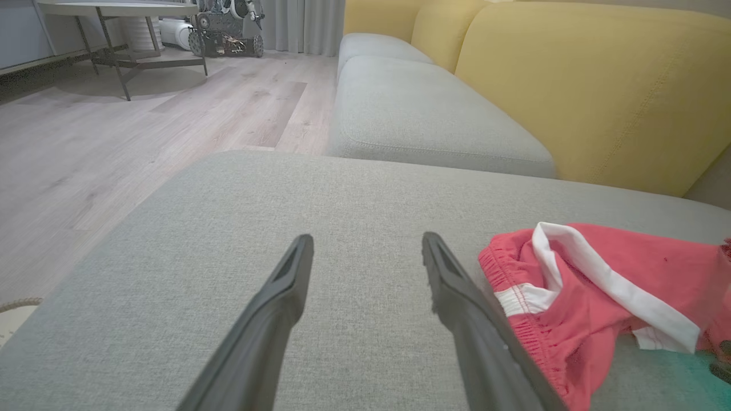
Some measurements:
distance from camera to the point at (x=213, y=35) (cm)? Along the camera's viewing axis, the point at (x=213, y=35) is 262.0cm out.
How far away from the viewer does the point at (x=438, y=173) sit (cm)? The depth of the point at (x=438, y=173) is 45.7cm.
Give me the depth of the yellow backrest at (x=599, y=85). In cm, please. From where the picture was taken, the yellow backrest at (x=599, y=85) is about 62.5cm away.
